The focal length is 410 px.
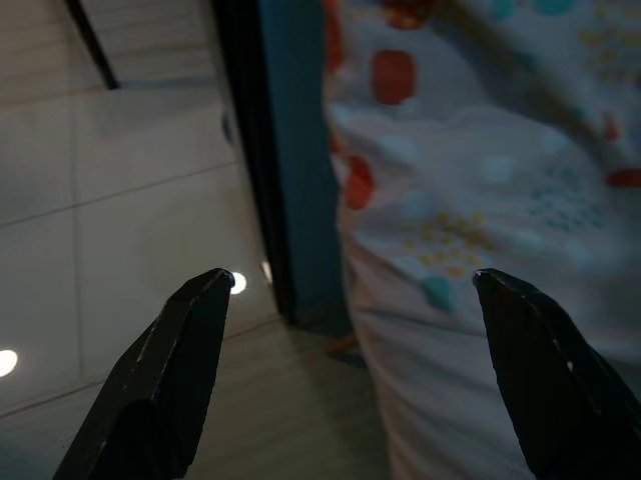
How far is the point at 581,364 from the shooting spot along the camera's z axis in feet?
0.236

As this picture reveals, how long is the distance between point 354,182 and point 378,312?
3.66 inches

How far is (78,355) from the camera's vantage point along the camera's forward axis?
79.2cm

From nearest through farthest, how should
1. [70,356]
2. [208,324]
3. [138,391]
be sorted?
1. [138,391]
2. [208,324]
3. [70,356]

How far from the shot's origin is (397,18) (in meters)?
0.211

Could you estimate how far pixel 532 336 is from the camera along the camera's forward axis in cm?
8.4

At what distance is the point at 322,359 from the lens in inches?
32.25

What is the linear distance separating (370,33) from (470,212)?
0.112 metres

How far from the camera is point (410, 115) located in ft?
0.764

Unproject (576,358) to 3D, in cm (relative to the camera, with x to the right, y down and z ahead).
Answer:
(4.5, 2.1, 7.3)

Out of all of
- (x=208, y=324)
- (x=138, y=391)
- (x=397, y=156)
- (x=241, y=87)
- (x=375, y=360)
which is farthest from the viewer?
(x=241, y=87)

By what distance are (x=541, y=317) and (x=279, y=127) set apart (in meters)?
0.436

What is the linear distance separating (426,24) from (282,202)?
0.387 m

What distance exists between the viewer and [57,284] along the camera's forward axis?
0.868 meters

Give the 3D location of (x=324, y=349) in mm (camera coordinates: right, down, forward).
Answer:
(-1, 223, 828)

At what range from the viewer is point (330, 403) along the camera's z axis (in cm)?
79.0

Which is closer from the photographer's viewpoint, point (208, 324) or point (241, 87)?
point (208, 324)

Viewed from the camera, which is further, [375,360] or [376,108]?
[375,360]

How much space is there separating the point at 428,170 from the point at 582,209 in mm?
96

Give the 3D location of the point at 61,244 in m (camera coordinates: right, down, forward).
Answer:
(-0.593, 0.012, 0.921)

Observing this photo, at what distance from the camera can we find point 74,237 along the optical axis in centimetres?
93.1

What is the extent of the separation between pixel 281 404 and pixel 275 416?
0.078ft

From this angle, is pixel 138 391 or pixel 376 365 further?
pixel 376 365
